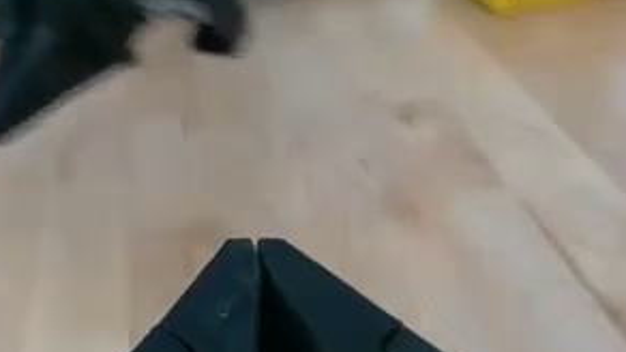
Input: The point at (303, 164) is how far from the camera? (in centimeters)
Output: 38.0
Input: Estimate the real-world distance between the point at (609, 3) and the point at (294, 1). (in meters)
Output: 0.220
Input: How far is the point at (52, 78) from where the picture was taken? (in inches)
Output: 11.8
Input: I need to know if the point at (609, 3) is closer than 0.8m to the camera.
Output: yes
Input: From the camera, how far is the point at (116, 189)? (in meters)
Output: 0.368
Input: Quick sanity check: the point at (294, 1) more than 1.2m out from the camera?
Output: no
